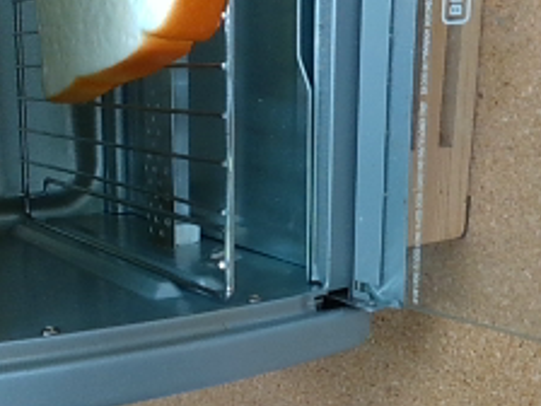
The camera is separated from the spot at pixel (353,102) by 301 mm.
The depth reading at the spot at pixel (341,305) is 311 mm.
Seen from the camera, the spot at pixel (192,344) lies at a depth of 269 mm.
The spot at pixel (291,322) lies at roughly 293 mm from the camera.
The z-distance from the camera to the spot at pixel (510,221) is 335 mm.
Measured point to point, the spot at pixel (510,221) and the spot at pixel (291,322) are 115 mm apart.
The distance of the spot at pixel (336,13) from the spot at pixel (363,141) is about 52 mm.
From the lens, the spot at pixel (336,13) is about 292 mm away.
